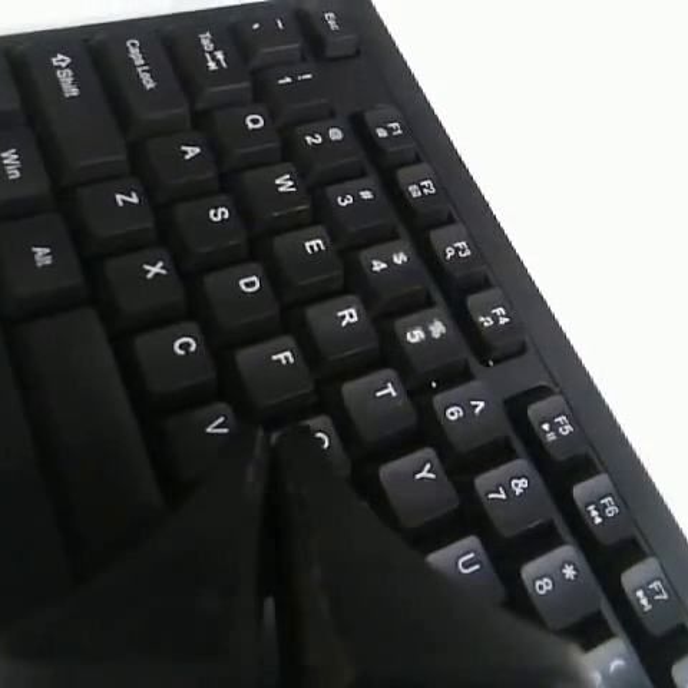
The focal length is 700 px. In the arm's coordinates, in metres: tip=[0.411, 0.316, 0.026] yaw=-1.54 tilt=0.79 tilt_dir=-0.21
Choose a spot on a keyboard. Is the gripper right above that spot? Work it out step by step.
Keyboard: pixel (169, 230)
Where the gripper would land: (245, 526)
Error right in the image ≈ -0.018 m
Error up in the image ≈ 0.065 m
Image right, in the arm's axes = (cos(yaw), sin(yaw)) = (cos(-1.54), sin(-1.54)) = (0.031, -1.000)
Image up, in the arm's axes = (-sin(yaw), cos(yaw)) = (1.000, 0.031)
Move = error right × image right + error up × image up = -0.018 × (0.031, -1.000) + 0.065 × (1.000, 0.031) = (0.064, 0.020) m
New position = tip + move = (0.411, 0.316) + (0.064, 0.020) = (0.475, 0.336) m
Distance to move = √(0.064² + 0.020²) = 0.067 m
Lined up (within 0.02 m)? 0.067 ≥ 0.02, so no
